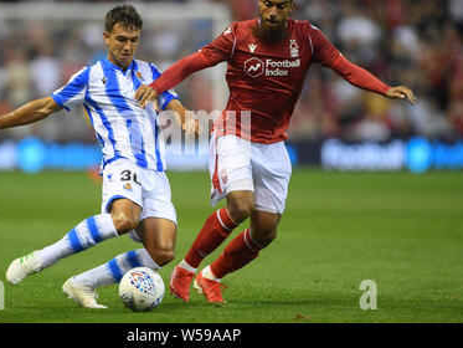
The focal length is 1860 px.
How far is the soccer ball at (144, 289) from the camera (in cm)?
1168.0
